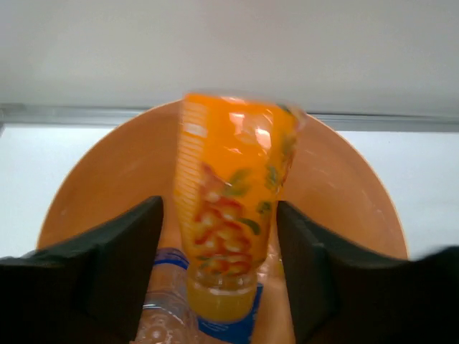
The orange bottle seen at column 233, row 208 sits 0.02 m from the gripper's fingertips.
